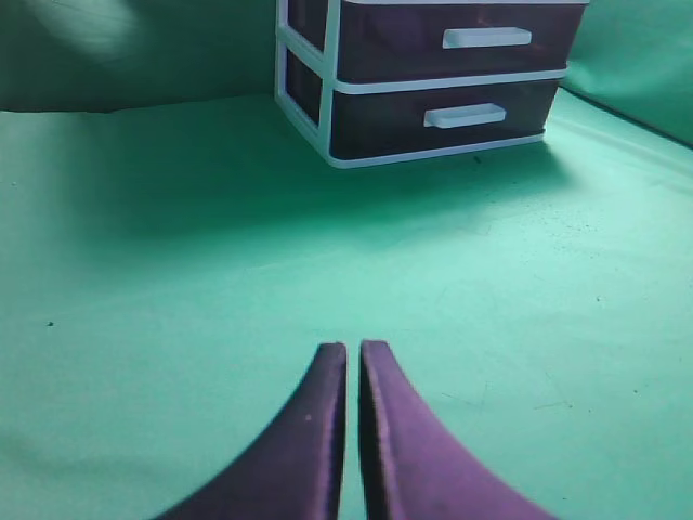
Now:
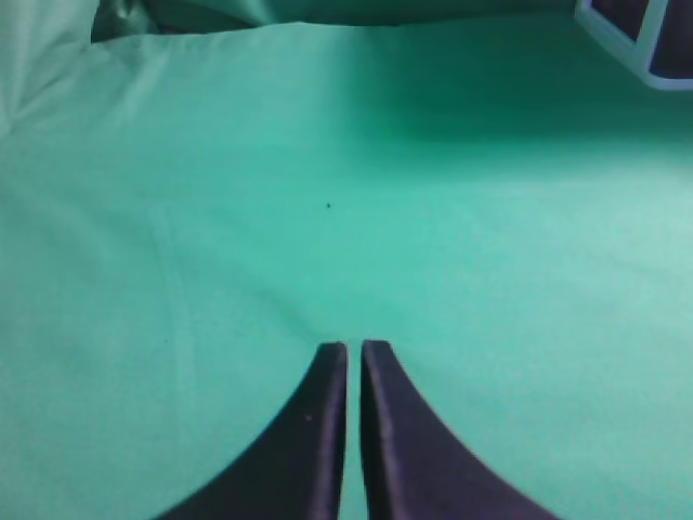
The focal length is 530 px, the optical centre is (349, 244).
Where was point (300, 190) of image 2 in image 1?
[17, 310]
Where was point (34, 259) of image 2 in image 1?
out of view
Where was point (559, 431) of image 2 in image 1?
hidden
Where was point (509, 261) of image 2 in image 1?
[227, 348]
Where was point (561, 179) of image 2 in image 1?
[267, 261]
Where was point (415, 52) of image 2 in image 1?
[132, 139]
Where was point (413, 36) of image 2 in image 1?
[129, 121]
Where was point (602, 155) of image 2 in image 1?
[298, 234]
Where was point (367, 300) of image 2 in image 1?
[99, 417]
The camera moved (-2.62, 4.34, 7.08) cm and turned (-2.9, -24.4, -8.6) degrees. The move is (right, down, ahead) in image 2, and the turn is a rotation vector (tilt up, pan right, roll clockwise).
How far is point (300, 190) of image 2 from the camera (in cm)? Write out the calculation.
Same point in image 1: (17, 310)
Lens distortion: small
Without the rotation = (17, 310) rotated by (2.9, 24.4, 8.6) degrees = (274, 248)
Shift in y = 248 - 190 = 58 px
Pixels from centre = 248 - 244 = 4 px
Depth = (focal length * move down - pixels from centre * move ahead) / shift = (530 * 4.34 - 4 * 7.08) / 58 = (2300.2 - 28.32) / 58 = 2271.88 / 58 = 39.2 cm
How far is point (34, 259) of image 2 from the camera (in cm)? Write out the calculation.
Same point in image 1: out of view, so can't triangulate
Depth by eye ≈ 33.9 cm
